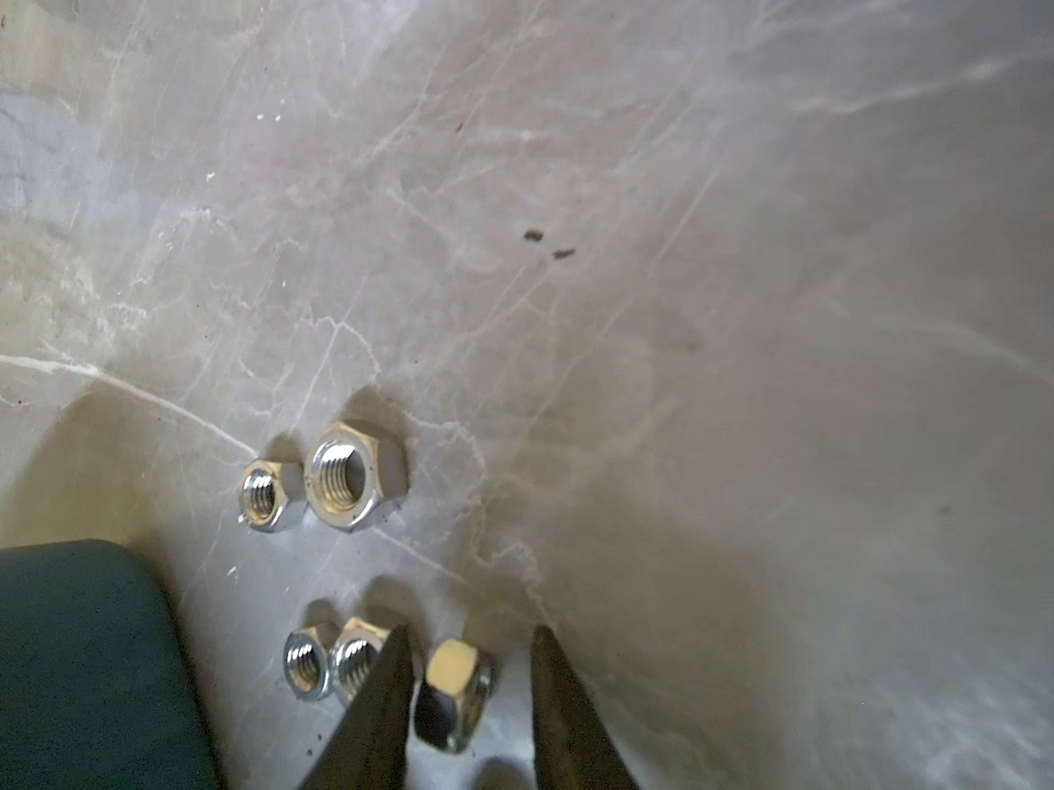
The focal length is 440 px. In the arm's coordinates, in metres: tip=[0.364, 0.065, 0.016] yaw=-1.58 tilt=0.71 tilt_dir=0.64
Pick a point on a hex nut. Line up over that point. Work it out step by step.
Hex nut: at (458, 689)
Spot straight below the gripper: (465, 650)
Error right in the picture ≈ 0.001 m
Error up in the picture ≈ -0.004 m
Picture right, in the arm's axes = (cos(yaw), sin(yaw)) = (cos(-1.58), sin(-1.58)) = (-0.009, -1.000)
Picture up, in the arm's axes = (-sin(yaw), cos(yaw)) = (1.000, -0.009)
Move = error right · picture right + error up · picture up = 0.001 · (-0.009, -1.000) + (-0.004) · (1.000, -0.009) = (-0.004, -0.001) m
Goal = tip + move = (0.364, 0.065) + (-0.004, -0.001) = (0.360, 0.064) m
Length of the move = √((-0.004)² + (-0.001)²) = 0.004 m
Lined up before moving (within 0.02 m)? 0.004 < 0.02, so yes
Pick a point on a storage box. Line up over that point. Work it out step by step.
Storage box: at (23, 650)
Spot straight below the gripper: (465, 650)
Error right in the picture ≈ -0.113 m
Error up in the picture ≈ -0.010 m
Picture right, in the arm's axes = (cos(yaw), sin(yaw)) = (cos(-1.58), sin(-1.58)) = (-0.009, -1.000)
Picture up, in the arm's axes = (-sin(yaw), cos(yaw)) = (1.000, -0.009)
Move = error right · picture right + error up · picture up = -0.113 · (-0.009, -1.000) + (-0.010) · (1.000, -0.009) = (-0.009, 0.113) m
Goal = tip + move = (0.364, 0.065) + (-0.009, 0.113) = (0.355, 0.178) m
Length of the move = √((-0.009)² + 0.113²) = 0.113 m
Lined up before moving (within 0.02 m)? 0.113 ≥ 0.02, so no
